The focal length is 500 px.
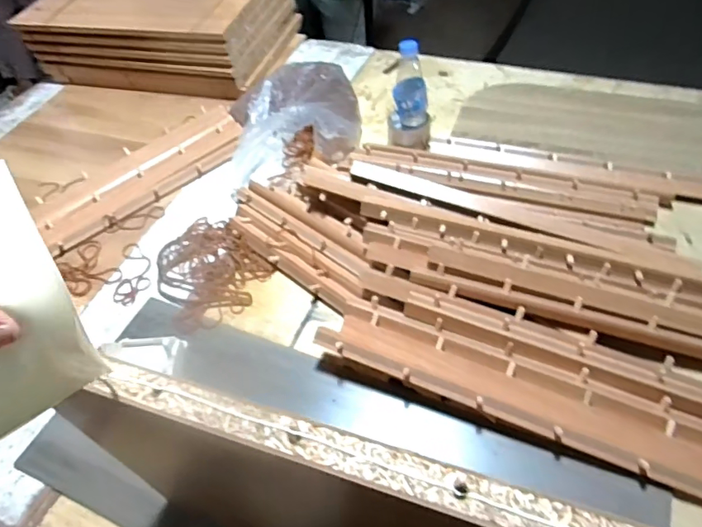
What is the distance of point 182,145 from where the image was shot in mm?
1045

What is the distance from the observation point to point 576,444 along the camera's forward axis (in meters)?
0.602

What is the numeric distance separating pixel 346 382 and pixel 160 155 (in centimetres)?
64.1

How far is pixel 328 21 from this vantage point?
257.5 centimetres

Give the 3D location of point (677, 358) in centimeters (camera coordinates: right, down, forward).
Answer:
(42.6, 12.3, 64.8)

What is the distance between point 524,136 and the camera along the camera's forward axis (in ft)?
3.293

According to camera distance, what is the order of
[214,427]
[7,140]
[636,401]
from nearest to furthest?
[214,427] → [636,401] → [7,140]

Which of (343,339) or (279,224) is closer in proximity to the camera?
(343,339)

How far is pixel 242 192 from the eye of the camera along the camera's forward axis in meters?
0.932

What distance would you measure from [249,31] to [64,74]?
20.38 inches

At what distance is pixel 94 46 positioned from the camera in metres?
1.210

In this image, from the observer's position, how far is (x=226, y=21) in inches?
41.51

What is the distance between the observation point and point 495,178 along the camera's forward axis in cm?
89.1

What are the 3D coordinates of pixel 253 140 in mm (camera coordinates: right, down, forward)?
(-191, -242, 979)

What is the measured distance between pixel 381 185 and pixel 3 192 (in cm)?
68.1

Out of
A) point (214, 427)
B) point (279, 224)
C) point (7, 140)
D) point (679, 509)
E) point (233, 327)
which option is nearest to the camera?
point (214, 427)

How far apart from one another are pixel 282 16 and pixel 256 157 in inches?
19.65

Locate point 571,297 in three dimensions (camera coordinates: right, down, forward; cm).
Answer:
(30.5, 4.7, 68.6)

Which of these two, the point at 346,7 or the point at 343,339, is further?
the point at 346,7

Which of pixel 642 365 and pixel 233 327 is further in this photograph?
pixel 233 327

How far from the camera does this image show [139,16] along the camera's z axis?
1.194 m

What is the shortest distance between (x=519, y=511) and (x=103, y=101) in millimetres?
1321

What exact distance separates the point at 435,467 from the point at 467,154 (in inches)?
31.18
